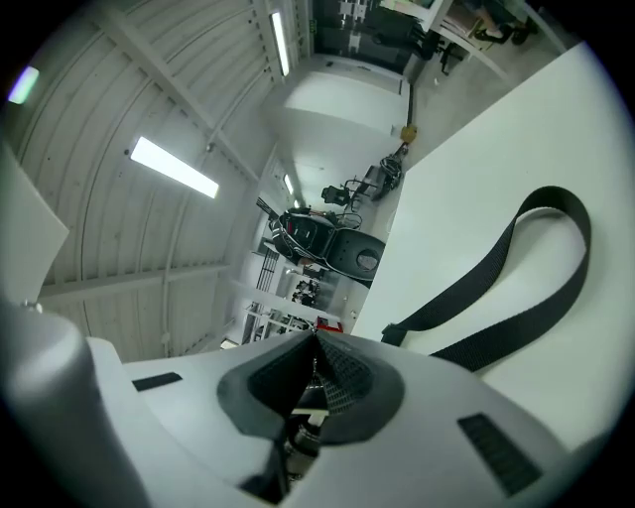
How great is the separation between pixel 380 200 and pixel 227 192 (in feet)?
9.966

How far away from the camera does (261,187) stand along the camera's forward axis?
123.53 inches

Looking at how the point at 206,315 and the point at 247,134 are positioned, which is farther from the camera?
the point at 206,315

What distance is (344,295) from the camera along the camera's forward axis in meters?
3.382

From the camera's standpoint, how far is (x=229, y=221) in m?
2.879

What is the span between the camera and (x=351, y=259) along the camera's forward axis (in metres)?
1.133

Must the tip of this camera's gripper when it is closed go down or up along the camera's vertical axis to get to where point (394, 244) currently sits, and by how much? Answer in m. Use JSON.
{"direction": "up", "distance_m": 0.090}

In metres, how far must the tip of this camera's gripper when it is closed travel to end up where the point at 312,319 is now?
3.222

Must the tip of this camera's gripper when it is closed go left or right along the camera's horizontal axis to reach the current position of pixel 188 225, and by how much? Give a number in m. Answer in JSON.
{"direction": "left", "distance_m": 1.948}

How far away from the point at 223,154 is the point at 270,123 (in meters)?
1.390

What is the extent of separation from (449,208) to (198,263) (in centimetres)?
317.0

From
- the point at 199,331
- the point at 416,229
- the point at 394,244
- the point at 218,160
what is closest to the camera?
the point at 416,229

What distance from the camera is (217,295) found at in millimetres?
3054

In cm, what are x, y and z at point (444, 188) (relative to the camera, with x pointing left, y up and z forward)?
(-21.9, 12.3, 19.6)

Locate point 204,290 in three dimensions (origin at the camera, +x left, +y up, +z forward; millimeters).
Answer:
(2330, -639, 2648)

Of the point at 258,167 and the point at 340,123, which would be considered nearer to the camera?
the point at 340,123

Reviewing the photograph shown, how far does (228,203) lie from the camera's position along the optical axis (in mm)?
2629

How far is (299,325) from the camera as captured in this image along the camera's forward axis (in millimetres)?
3002

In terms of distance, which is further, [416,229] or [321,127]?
[321,127]

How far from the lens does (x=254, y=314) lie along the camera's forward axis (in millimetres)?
2562

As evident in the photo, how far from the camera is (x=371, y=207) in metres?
3.229

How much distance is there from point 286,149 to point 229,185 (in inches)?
73.41

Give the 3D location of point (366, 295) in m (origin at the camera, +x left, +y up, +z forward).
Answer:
(-0.795, -0.577, 2.311)

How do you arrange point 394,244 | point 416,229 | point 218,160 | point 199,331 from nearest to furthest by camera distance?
point 416,229 → point 394,244 → point 218,160 → point 199,331

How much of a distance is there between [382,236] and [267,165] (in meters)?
2.931

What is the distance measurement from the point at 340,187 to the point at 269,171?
214.7 centimetres

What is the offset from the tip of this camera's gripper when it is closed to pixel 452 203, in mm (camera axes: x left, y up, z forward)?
(-215, 138, 68)
